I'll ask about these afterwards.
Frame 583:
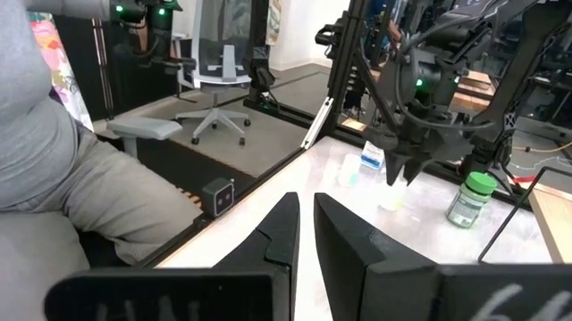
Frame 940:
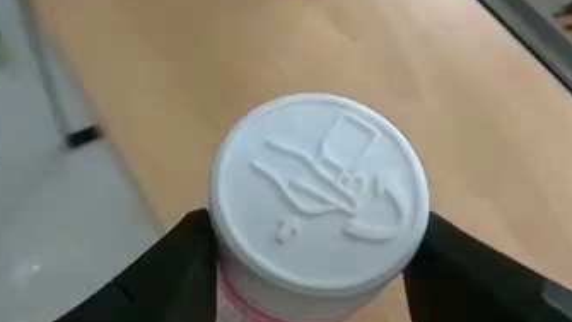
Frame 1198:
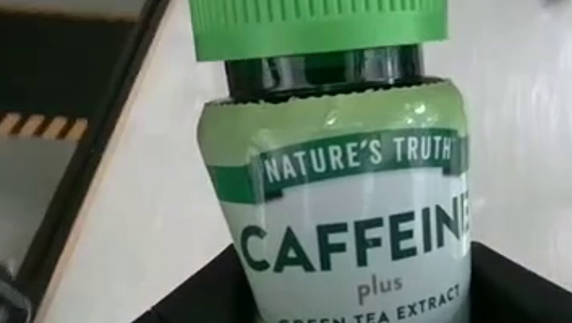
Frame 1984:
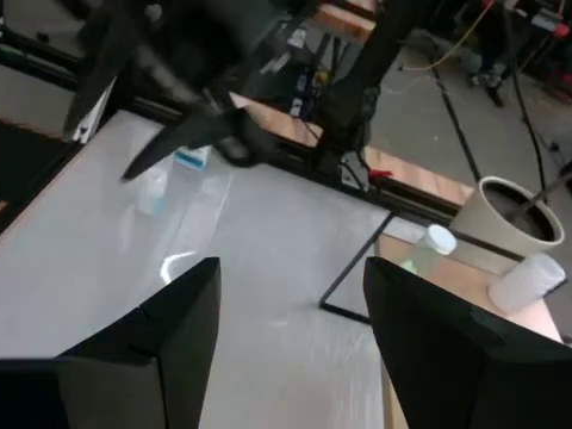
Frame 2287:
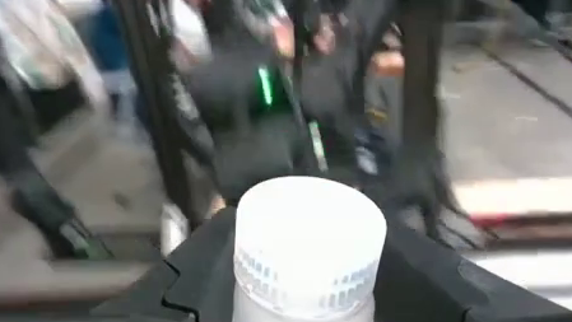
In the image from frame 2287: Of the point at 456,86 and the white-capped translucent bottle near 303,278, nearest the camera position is the white-capped translucent bottle near 303,278.
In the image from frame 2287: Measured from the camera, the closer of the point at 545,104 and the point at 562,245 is the point at 562,245.
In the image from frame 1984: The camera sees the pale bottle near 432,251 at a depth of 334mm.
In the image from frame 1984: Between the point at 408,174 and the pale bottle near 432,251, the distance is 477mm.
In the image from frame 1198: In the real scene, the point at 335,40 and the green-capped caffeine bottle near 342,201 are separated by 23mm, point to point.
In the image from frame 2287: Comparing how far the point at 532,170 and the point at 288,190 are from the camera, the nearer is the point at 288,190.
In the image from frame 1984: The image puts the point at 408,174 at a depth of 783mm.
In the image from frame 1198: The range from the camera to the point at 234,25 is 79mm.
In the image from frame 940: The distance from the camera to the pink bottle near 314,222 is 87mm.
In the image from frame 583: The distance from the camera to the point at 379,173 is 661mm.
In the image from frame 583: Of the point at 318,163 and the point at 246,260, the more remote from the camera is the point at 318,163.
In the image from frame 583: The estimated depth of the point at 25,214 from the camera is 488mm.
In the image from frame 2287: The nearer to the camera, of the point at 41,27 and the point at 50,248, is the point at 50,248.
